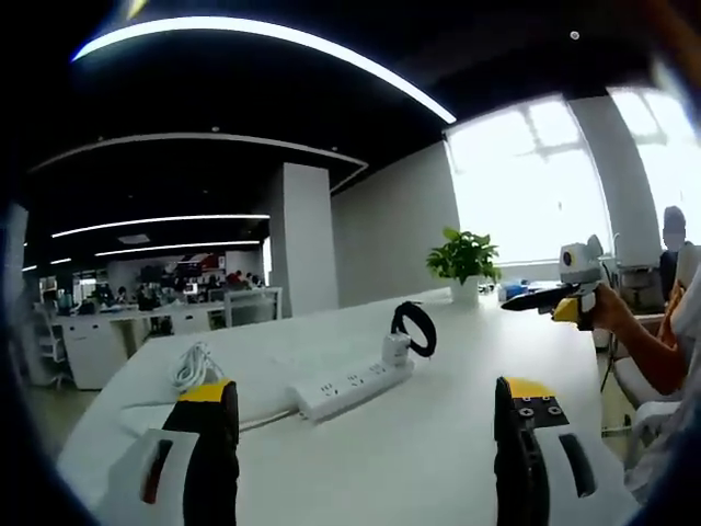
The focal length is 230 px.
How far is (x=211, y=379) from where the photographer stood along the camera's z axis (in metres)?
0.33

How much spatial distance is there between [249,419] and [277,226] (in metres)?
3.02

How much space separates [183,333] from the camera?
5.478 ft

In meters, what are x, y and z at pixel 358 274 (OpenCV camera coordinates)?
(-0.046, -0.031, 3.632)

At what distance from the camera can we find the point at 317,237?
10.003 ft

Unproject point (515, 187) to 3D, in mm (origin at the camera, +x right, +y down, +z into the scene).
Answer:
(1573, -907, 1871)

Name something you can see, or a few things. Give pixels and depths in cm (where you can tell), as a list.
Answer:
- potted plant (462, 261): 96.4 cm
- white power strip (348, 387): 30.5 cm
- white desk (438, 449): 17.4 cm
- white pillar (300, 238): 290.6 cm
- coiled black cable (416, 327)
- white charger (394, 351): 35.9 cm

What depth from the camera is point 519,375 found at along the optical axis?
0.914 feet

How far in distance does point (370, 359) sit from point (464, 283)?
763mm

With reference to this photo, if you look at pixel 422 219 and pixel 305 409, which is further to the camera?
pixel 422 219

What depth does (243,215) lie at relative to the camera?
429.0 centimetres

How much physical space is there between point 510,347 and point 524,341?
0.05 meters

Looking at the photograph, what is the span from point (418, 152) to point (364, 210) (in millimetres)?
1237

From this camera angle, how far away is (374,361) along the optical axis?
14.83 inches

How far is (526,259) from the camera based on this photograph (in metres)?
1.89

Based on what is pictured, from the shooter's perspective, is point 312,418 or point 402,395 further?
point 402,395

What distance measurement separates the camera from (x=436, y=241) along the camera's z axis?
2.60 metres

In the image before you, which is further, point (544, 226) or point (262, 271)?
point (262, 271)
